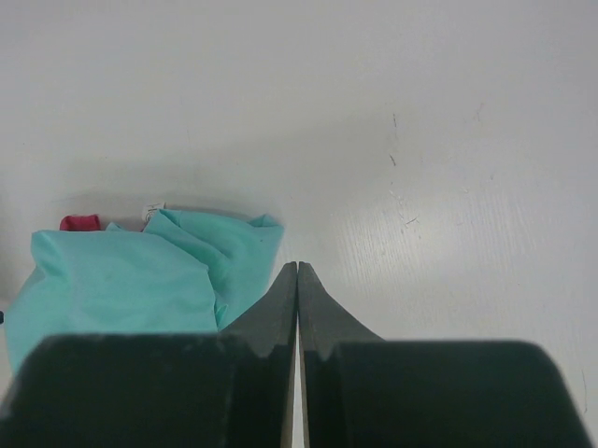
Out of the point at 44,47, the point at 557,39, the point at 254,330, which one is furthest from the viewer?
the point at 44,47

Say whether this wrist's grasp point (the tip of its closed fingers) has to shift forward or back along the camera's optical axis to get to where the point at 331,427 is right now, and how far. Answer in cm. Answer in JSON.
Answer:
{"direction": "back", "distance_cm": 10.4}

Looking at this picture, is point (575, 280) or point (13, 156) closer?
point (575, 280)

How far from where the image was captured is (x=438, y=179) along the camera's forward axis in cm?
38.9

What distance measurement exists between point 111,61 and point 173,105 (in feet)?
0.294

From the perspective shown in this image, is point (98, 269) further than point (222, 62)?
No

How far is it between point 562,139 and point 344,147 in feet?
0.748

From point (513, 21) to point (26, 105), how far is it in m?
0.550

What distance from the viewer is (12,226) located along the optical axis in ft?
1.405

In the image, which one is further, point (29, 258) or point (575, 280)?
point (29, 258)

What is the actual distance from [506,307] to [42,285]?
46.2 centimetres

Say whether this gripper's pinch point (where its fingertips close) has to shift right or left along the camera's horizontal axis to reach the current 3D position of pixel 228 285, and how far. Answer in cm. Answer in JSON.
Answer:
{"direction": "left", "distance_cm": 7.0}

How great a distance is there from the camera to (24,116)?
42.2 centimetres

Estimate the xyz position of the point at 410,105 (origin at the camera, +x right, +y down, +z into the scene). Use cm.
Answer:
(11.8, -13.2, 38.8)

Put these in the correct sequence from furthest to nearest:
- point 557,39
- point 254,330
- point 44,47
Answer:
point 44,47
point 557,39
point 254,330

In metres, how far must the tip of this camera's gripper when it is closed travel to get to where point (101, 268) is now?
0.251

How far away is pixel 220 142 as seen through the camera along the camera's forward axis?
1.328ft

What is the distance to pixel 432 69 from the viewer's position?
1.264 ft

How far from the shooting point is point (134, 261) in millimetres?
328

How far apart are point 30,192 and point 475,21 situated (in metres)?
0.534

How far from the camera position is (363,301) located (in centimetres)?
39.9

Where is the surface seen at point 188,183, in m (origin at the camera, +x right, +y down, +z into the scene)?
(-0.126, -0.051, 0.409)

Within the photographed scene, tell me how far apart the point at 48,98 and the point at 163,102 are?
140 millimetres

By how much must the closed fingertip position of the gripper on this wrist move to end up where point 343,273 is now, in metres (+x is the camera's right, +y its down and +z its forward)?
(0.049, 0.032, 0.251)

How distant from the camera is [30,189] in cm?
42.5

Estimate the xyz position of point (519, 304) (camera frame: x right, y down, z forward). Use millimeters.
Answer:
(235, 81, 387)

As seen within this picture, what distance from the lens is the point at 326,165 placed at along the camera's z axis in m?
0.397
